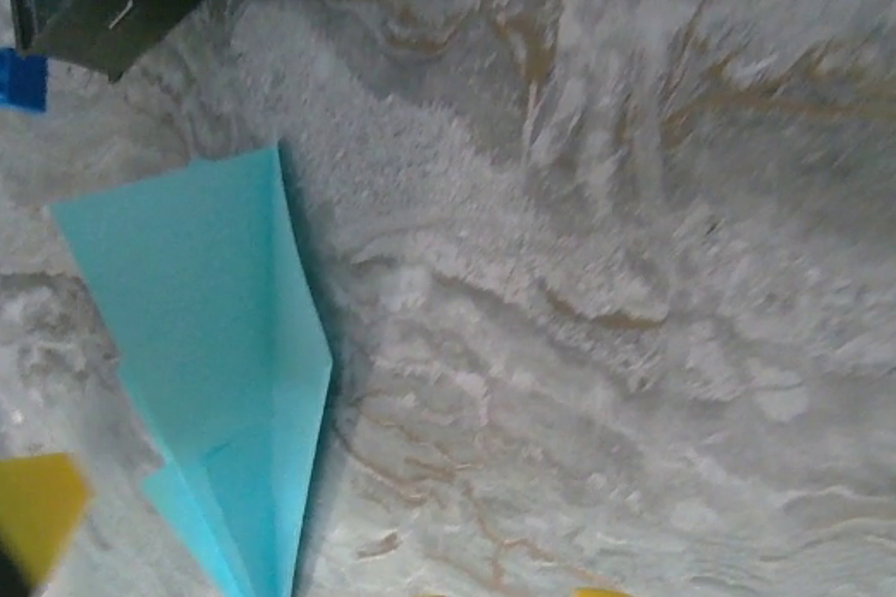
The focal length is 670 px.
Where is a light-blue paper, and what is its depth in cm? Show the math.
Pixel: (186, 253)
Edges: (149, 429), (329, 376)
Apparent size = sqrt((329 - 149)^2 + (429 - 376)^2) = 188 px
Physical size: about 6.7 cm
Distance from the camera = focal length * physical size / apparent size = 670 * 6.7 / 188 = 23.9 cm
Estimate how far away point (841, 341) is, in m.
0.148
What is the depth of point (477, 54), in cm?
20.5
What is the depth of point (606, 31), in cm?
17.9
